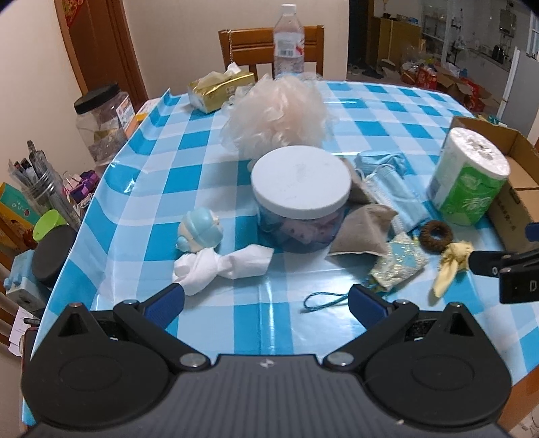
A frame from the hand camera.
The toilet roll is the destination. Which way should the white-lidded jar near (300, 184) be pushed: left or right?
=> right
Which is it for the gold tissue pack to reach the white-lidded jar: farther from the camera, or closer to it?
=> closer
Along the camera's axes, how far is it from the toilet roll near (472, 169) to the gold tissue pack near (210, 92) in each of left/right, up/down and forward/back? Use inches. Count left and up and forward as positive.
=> 13.8, 8.3, 9.8
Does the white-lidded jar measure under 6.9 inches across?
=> Yes.
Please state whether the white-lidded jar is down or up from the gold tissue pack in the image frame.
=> down
